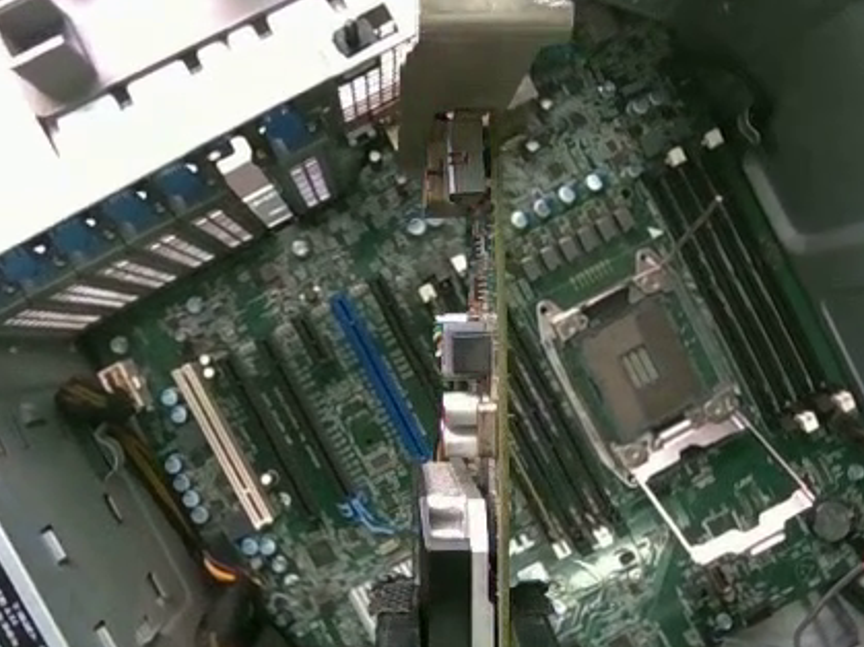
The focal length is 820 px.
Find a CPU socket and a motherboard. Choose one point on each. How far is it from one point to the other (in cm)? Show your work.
CPU socket: pixel (652, 398), depth ~ 40.2 cm
Motherboard: pixel (689, 501), depth ~ 40.6 cm
Gap in the image plane ~ 5.6 cm
Depth gap = 40.6 - 40.2 = 0.4 cm
Straight-line distance = sqrt(gap in the image plane**2 + depth gap**2) = sqrt(5.6**2 + 0.4**2) = 5.6 cm
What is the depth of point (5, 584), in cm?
25.4
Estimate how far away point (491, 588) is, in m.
0.14
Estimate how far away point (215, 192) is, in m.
0.29
